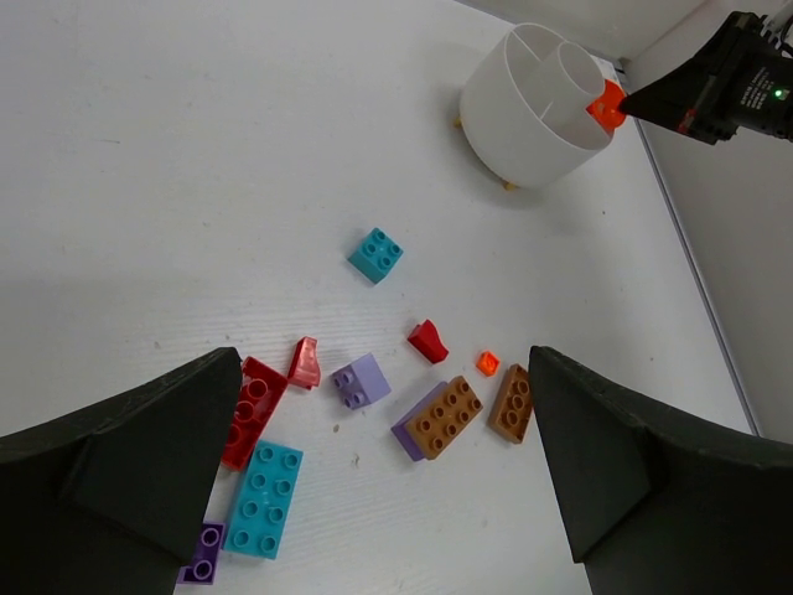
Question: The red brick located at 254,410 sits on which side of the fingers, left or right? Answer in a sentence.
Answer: In this image, the red brick located at 254,410 sits on the gripper's left.

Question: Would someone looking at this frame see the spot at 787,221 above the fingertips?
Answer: Yes.

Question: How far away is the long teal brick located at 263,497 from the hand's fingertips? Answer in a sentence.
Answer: From the fingertips, the distance to the long teal brick located at 263,497 comes to 18.8cm.

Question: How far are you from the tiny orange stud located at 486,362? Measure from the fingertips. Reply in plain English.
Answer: Straight-line range from the fingertips to the tiny orange stud located at 486,362: 29.5cm.

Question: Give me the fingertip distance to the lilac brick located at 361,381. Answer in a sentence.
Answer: Distance from the claw tips to the lilac brick located at 361,381 is estimated at 18.9cm.

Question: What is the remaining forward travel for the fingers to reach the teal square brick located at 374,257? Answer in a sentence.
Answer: In the pointing direction, the distance still to close between the jaws and the teal square brick located at 374,257 is 19.3cm.

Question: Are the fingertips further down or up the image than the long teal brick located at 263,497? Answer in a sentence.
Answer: In the image, the fingertips appear further up.

